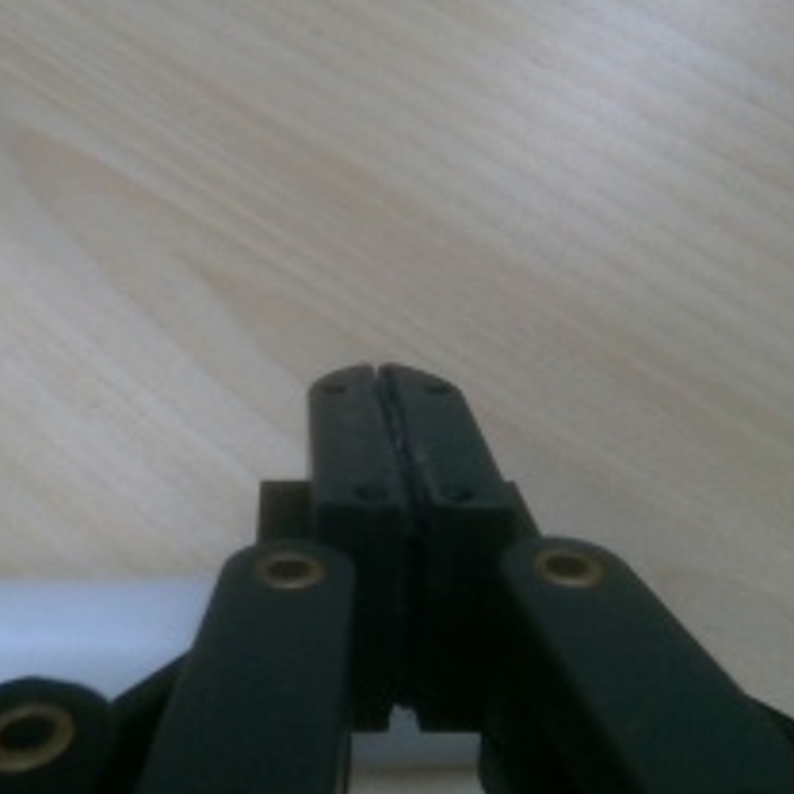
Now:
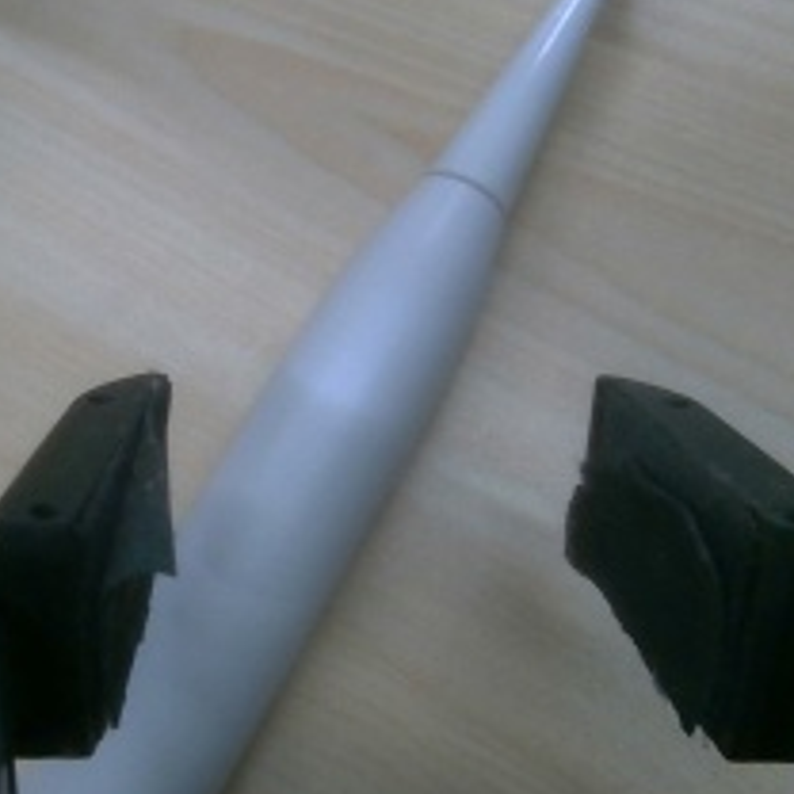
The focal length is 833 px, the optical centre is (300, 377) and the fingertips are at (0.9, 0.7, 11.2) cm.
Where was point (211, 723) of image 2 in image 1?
out of view
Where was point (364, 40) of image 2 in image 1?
[198, 178]
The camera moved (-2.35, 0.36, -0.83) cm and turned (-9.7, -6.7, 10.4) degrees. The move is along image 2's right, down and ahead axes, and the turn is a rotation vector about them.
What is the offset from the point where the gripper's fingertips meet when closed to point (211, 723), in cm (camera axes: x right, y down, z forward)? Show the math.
Match in image 1: out of view, so can't triangulate
Depth by eye ≈ 12.2 cm
Right of the camera = (x - centre x) * depth / focal length = (211 - 300) * 12.2 / 833 = -1.3 cm
Down from the camera = (y - centre y) * depth / focal length = (723 - 377) * 12.2 / 833 = 5.1 cm
Offset = (right, down, depth) - fingertips = (-1.3, 5.1, 12.2) - (0.9, 0.7, 11.2) = (-2.2, 4.4, 1.0) cm
Between the fingers? no
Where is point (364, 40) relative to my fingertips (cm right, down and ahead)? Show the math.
Match in image 1: (198, 178)
Lens distortion: small
Without the rotation = (198, 178) rotated by (9.7, 6.7, -10.4) degrees = (244, 39)
Parallax in x = 244 - 364 = -120 px
Pixels from centre = 244 - 300 = -56 px
Depth = (focal length * move right - pixels from centre * move ahead) / parallax = (833 * (-2.35) - (-56) * (-0.83)) / (-120) = (-1957.55 - 46.48) / (-120) = -2004.03 / (-120) = 16.7 cm
Right of the camera = (x - centre x) * depth / focal length = (364 - 300) * 16.7 / 833 = 1.3 cm
Down from the camera = (y - centre y) * depth / focal length = (40 - 377) * 16.7 / 833 = -6.8 cm
Offset = (right, down, depth) - fingertips = (1.3, -6.8, 16.7) - (0.9, 0.7, 11.2) = (0.4, -7.5, 5.5) cm
Between the fingers? no
